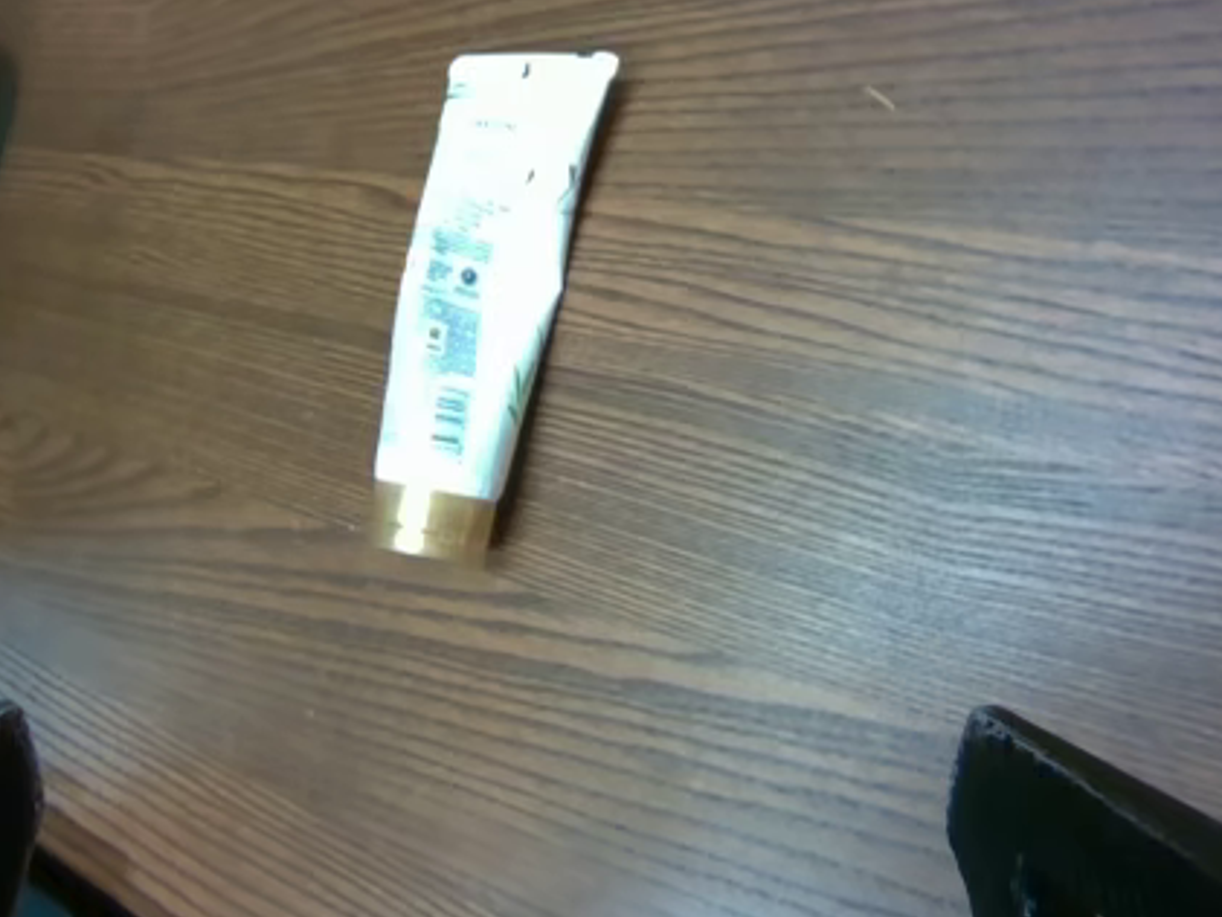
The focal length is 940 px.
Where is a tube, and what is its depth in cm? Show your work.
Position in the image: (489, 245)
Edge pixels: (414, 552), (536, 57)
Size in the image = sqrt((536 - 414)^2 + (552 - 57)^2) = 510 px
True size: about 20.8 cm
Depth = focal length * true size / size in the image = 940 * 20.8 / 510 = 38.3 cm
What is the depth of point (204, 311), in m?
0.492
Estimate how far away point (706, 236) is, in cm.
36.8
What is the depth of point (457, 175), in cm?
38.8
